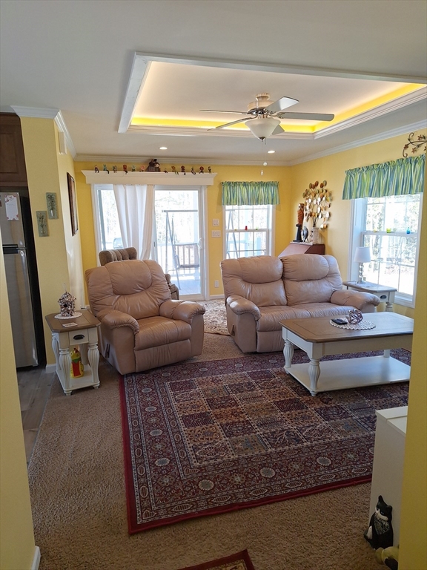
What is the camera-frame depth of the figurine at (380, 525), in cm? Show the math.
Edge pixels: (380, 495), (383, 548)
True span across the view ≈ 23.8 cm
Span in pixels = √((383 − 380)² + (548 − 495)²) = 53 px
Focal length ≈ 380 px
Depth = focal length × true span ÷ span in pixels = 380 × 23.8 ÷ 53 = 170.6 cm
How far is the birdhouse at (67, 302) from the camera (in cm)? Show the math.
Edge pixels: (66, 291), (66, 317)
True span across the view ≈ 25.2 cm
Span in pixels = 317 − 291 = 26 px
Depth = focal length × true span ÷ span in pixels = 380 × 25.2 ÷ 26 = 368.3 cm
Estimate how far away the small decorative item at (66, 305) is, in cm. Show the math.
Edge pixels: (66, 291), (66, 316)
True span across the view ≈ 24.6 cm
Span in pixels = 316 − 291 = 25 px
Depth = focal length × true span ÷ span in pixels = 380 × 24.6 ÷ 25 = 373.9 cm
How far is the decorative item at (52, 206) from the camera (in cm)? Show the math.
Edge pixels: (51, 192), (53, 219)
True span across the view ≈ 25.2 cm
Span in pixels = √((53 − 51)² + (219 − 192)²) = 27 px
Depth = focal length × true span ÷ span in pixels = 380 × 25.2 ÷ 27 = 354.7 cm
